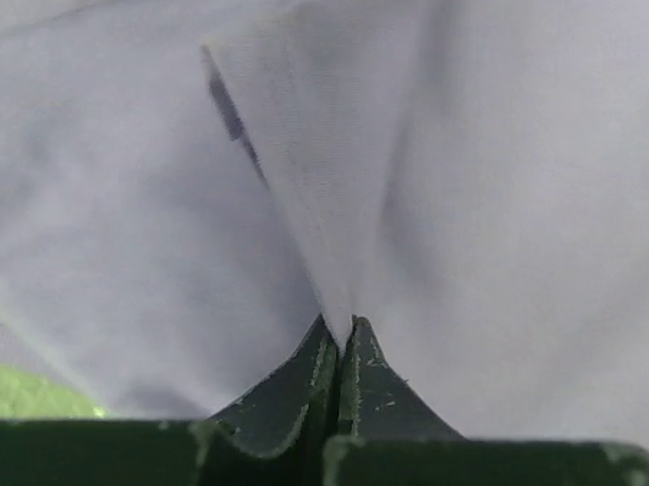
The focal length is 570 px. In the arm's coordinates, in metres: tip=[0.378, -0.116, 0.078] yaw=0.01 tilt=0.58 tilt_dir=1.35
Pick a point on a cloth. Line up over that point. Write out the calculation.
Cloth: at (537, 133)
Going straight down, the gripper lands at: (329, 250)
Gap right in the image: about 0.078 m
Gap up in the image: about 0.042 m
Image right, in the arm's axes = (cos(yaw), sin(yaw)) = (cos(0.01), sin(0.01)) = (1.000, 0.010)
Image up, in the arm's axes = (-sin(yaw), cos(yaw)) = (-0.010, 1.000)
Move = gap right * image right + gap up * image up = 0.078 * (1.000, 0.010) + 0.042 * (-0.010, 1.000) = (0.078, 0.043) m
Goal = tip + move = (0.378, -0.116) + (0.078, 0.043) = (0.456, -0.073) m
Length of the move = sqrt(0.078^2 + 0.043^2) = 0.089 m
Lined up before the move (within 0.02 m)? 0.089 >= 0.02, so no
